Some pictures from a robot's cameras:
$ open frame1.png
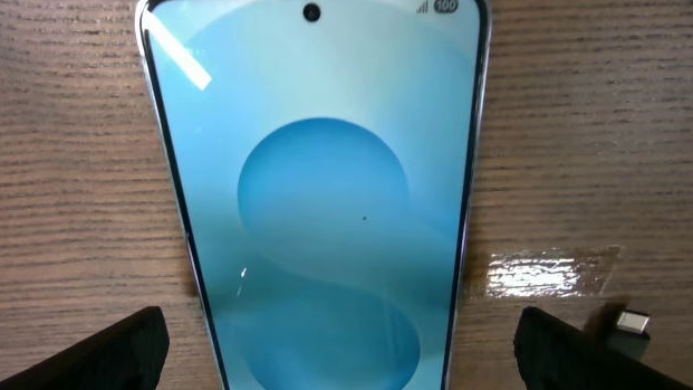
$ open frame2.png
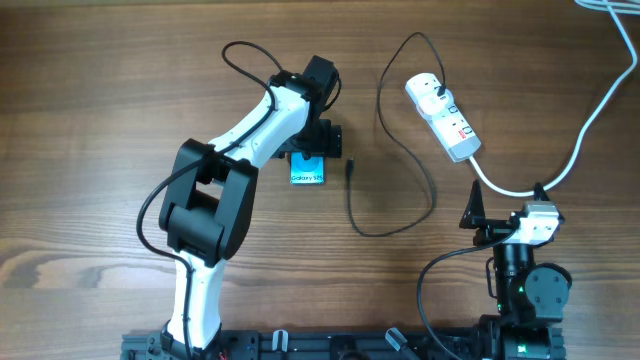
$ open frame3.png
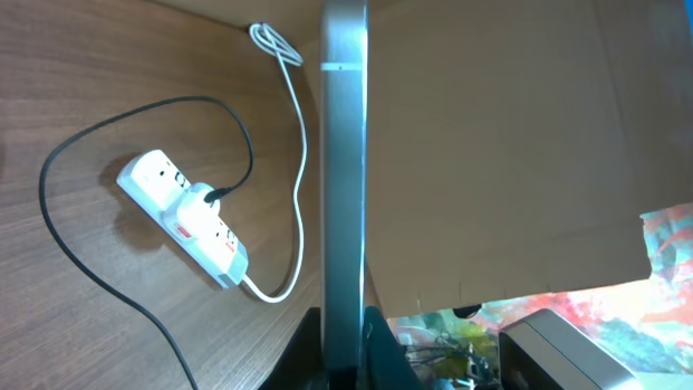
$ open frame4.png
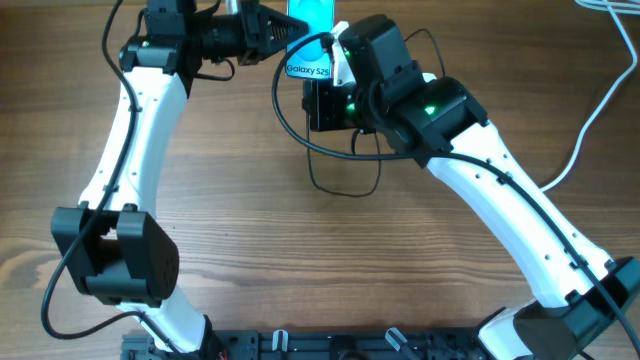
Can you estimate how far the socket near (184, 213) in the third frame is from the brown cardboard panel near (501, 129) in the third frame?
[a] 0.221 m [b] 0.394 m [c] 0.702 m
[c]
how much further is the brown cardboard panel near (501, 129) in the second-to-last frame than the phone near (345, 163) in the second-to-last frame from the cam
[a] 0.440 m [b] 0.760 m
[b]
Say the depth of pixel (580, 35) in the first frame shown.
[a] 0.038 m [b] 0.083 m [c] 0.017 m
[b]
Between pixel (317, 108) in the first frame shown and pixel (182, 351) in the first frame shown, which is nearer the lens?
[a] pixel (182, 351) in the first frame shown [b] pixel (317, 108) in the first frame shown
[b]
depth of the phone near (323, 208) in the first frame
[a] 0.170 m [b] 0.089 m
[b]
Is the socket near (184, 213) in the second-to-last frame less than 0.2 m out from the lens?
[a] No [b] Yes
[a]
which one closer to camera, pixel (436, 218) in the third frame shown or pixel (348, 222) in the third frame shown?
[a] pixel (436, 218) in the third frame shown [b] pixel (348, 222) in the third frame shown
[b]
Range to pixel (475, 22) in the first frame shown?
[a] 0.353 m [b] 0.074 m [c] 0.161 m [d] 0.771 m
[b]
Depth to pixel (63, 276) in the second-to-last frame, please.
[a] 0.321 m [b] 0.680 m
[a]
